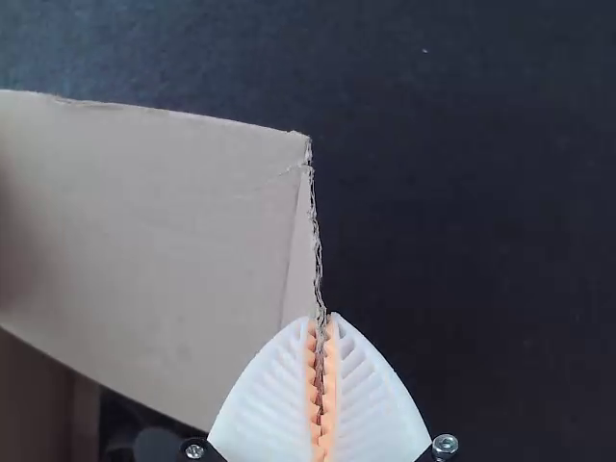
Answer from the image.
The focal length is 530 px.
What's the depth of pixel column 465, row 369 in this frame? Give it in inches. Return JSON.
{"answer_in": 10}
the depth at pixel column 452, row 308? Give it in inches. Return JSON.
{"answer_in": 11}
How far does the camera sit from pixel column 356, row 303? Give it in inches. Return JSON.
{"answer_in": 11}
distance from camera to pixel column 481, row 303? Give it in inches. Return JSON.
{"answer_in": 10}
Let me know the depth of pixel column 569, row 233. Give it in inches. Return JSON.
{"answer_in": 10}
